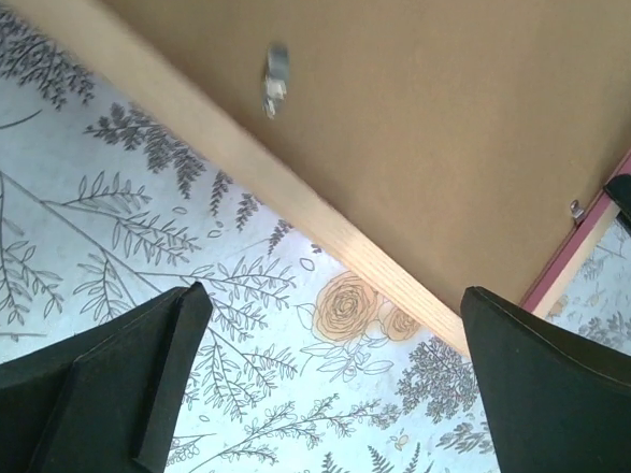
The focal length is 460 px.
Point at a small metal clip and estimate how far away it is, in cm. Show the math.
Location: (278, 55)
Opposite edges: (271, 118), (280, 44)
Span in the image = sqrt((280 - 271)^2 + (118 - 44)^2) = 75 px
Physical span: about 2.6 cm
Depth = focal length * physical span / span in the image = 460 * 2.6 / 75 = 15.9 cm
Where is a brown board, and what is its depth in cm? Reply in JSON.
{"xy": [484, 79], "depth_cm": 21.4}
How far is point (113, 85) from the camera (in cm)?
14.9
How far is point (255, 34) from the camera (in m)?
0.159
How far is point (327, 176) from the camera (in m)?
0.185
